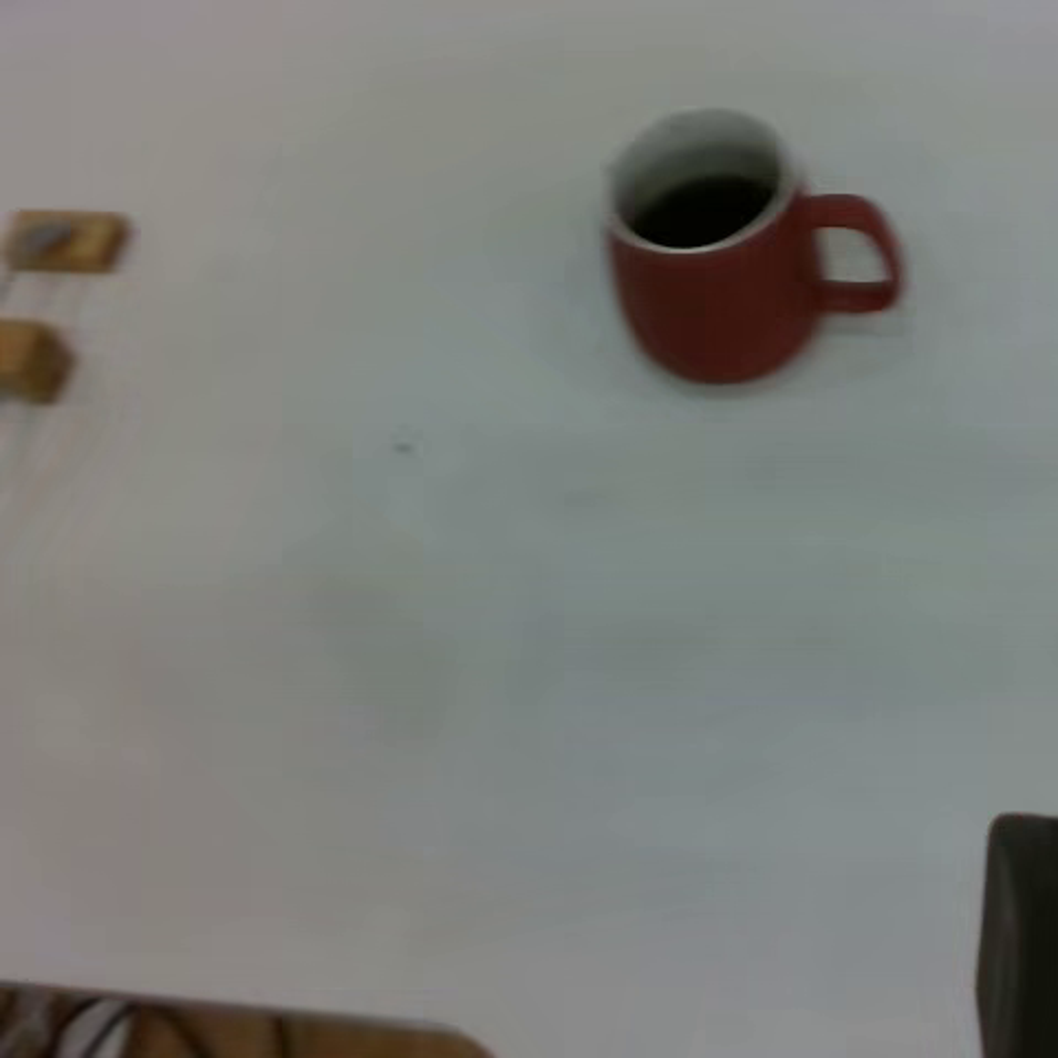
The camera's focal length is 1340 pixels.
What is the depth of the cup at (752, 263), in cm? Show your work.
True size ≈ 10.2 cm
Opposite edges: (671, 118), (800, 349)
Apparent size = √((800 - 671)² + (349 - 118)²) = 265 px
Distance from the camera = focal length · true size / apparent size = 1340 · 10.2 / 265 = 51.6 cm
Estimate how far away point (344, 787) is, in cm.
47.1
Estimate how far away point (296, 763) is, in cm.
47.8
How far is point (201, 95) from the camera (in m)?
0.655
